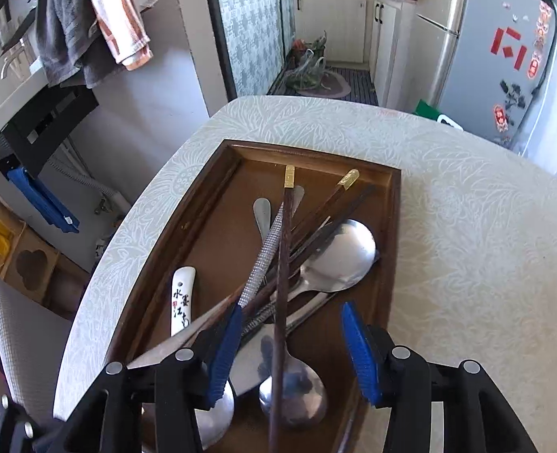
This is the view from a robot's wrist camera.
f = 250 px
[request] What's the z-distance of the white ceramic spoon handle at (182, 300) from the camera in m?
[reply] About 0.157 meters
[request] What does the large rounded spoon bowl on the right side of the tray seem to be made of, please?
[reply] It seems to be made of shiny metal.
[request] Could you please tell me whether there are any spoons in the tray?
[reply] Yes, there are.
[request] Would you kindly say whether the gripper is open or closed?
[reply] It is open.
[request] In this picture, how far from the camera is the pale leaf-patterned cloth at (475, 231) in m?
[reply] About 0.188 meters
